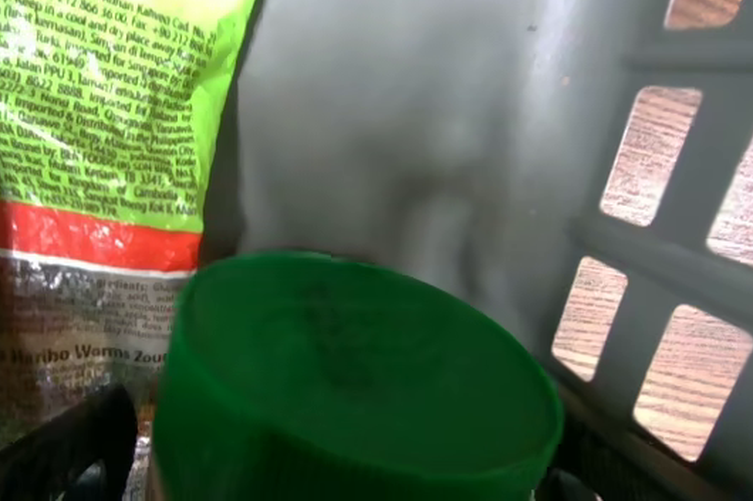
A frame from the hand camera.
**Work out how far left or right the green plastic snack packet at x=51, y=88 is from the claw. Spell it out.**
Five centimetres left

